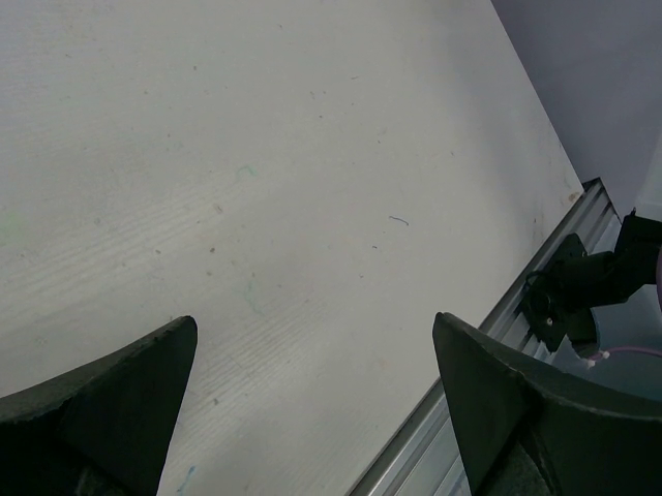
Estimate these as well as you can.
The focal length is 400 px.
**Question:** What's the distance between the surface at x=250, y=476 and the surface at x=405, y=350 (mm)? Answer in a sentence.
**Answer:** From the surface at x=250, y=476 to the surface at x=405, y=350 it is 154 millimeters.

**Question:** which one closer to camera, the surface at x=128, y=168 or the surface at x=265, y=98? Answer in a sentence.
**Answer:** In this photo, of the surface at x=128, y=168 and the surface at x=265, y=98, the one closer to the camera is the surface at x=128, y=168.

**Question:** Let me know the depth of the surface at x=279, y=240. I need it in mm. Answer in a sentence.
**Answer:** Looking through the camera, the surface at x=279, y=240 is about 290 millimeters away.

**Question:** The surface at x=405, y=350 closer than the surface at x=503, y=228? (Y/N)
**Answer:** Y

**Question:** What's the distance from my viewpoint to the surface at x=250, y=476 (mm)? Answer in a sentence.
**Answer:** The distance between the lens and the surface at x=250, y=476 is 237 millimeters.

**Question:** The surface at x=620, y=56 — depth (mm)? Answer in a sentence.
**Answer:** Measured from the camera, the surface at x=620, y=56 is 603 millimeters away.

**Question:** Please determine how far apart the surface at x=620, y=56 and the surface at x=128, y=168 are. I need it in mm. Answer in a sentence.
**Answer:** The vector from the surface at x=620, y=56 to the surface at x=128, y=168 has a length of 705 millimeters.

